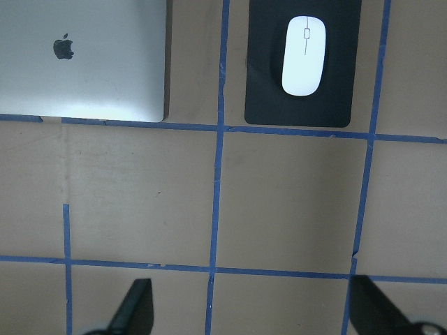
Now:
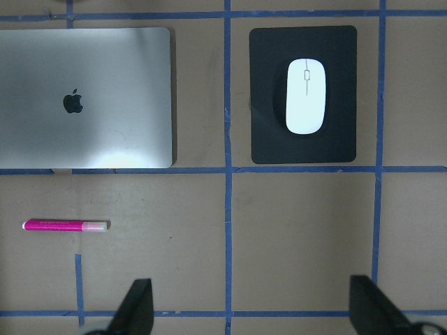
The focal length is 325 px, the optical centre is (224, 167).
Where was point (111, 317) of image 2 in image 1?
[97, 266]
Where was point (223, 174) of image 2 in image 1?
[215, 132]
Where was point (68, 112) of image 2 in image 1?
[58, 57]
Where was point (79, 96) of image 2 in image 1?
[70, 42]
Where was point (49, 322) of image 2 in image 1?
[36, 268]
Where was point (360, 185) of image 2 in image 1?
[351, 151]
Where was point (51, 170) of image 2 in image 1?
[40, 118]
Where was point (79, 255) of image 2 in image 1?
[67, 205]
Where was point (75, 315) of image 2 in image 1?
[62, 263]
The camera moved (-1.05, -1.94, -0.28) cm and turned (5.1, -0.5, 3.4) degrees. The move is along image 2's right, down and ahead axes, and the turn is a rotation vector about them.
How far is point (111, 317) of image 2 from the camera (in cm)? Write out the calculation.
Same point in image 1: (97, 266)
Lens distortion: small
Corrected for the turn = (97, 266) rotated by (-5.1, 0.5, -3.4) degrees = (103, 306)
Parallax in y = 306 - 317 = -11 px
Pixels from centre = 306 - 167 = 139 px
Depth = (focal length * move down - pixels from centre * move ahead) / parallax = (325 * (-1.94) - 139 * (-0.28)) / (-11) = (-630.5 - (-38.92)) / (-11) = -591.58 / (-11) = 53.8 cm
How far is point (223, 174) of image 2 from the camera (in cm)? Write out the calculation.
Same point in image 1: (215, 132)
Lens distortion: small
Corrected for the turn = (215, 132) rotated by (-5.1, 0.5, -3.4) degrees = (217, 162)
Parallax in y = 162 - 174 = -12 px
Pixels from centre = 162 - 167 = -5 px
Depth = (focal length * move down - pixels from centre * move ahead) / parallax = (325 * (-1.94) - (-5) * (-0.28)) / (-12) = (-630.5 - 1.4) / (-12) = -631.9 / (-12) = 52.7 cm
